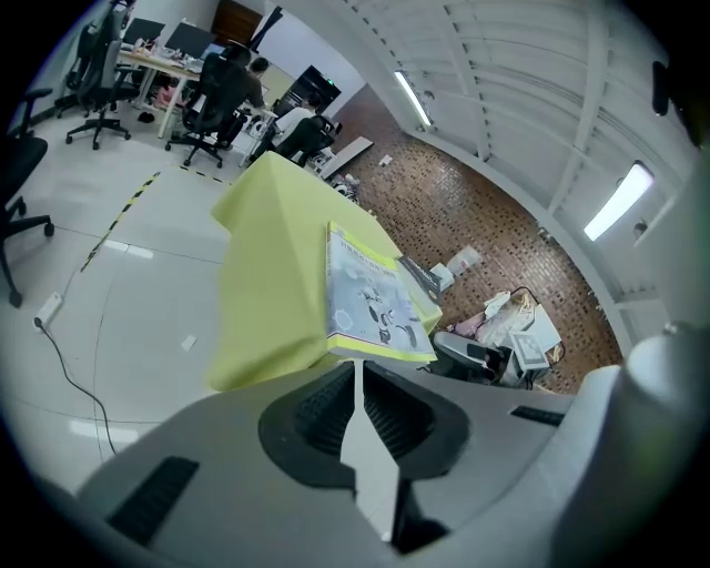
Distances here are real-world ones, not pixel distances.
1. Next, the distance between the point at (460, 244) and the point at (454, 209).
0.68 m
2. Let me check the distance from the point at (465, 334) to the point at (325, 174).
5.00 m
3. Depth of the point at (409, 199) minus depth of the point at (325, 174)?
-1.21 m
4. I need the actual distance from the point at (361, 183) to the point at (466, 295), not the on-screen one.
3.58 m
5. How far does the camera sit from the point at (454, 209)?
2.53 m
